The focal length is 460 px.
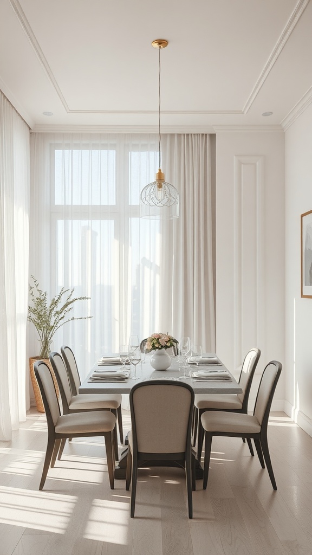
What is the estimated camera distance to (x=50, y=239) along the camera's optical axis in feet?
17.7

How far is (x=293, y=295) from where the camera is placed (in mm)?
4949

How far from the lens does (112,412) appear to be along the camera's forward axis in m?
3.75

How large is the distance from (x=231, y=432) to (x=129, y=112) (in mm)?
3374

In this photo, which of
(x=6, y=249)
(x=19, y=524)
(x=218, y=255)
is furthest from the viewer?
(x=218, y=255)

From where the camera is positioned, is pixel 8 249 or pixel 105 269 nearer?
pixel 8 249

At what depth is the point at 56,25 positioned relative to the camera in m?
3.20

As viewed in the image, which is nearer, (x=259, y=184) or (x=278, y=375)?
(x=278, y=375)

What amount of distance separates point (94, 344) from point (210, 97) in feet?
9.65

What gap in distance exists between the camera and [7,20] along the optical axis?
3.10 meters

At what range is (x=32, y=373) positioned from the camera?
511cm

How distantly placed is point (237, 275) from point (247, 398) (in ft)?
6.01

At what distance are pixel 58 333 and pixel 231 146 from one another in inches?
115

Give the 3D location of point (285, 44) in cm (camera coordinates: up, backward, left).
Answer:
(172, -342, -96)

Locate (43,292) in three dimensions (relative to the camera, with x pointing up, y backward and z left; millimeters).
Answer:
(-172, -5355, 1300)

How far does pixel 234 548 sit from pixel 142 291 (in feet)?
10.6

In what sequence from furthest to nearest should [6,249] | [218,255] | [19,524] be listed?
[218,255], [6,249], [19,524]

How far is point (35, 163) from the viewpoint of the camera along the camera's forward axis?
17.6ft

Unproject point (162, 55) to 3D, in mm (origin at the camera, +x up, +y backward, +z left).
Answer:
(1736, -3623, -53)

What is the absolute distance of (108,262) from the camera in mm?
5375

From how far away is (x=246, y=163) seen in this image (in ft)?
17.3

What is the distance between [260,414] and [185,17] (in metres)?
2.74

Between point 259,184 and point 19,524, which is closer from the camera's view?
point 19,524
